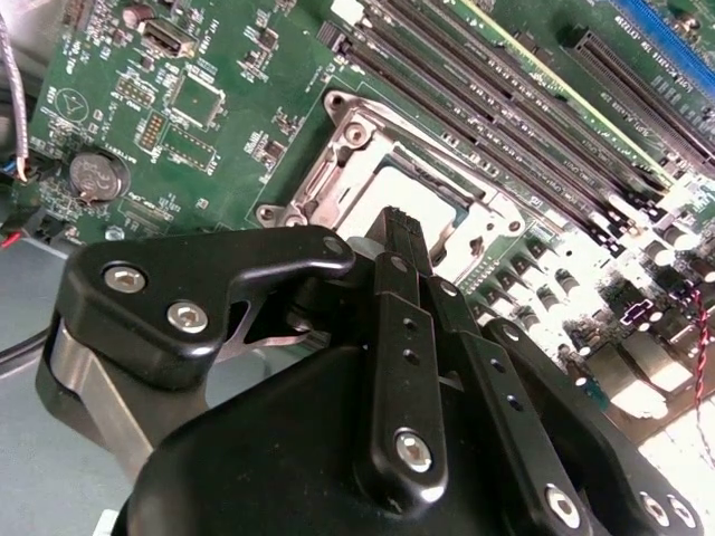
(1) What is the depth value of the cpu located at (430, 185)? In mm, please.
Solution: about 185 mm
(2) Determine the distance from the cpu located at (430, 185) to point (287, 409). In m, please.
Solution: about 0.135 m
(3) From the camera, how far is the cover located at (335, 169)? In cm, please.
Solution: about 17.8 cm
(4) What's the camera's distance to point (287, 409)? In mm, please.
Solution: about 69 mm
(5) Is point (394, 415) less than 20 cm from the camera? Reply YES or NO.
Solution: YES
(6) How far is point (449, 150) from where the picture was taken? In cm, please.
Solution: about 18.0 cm
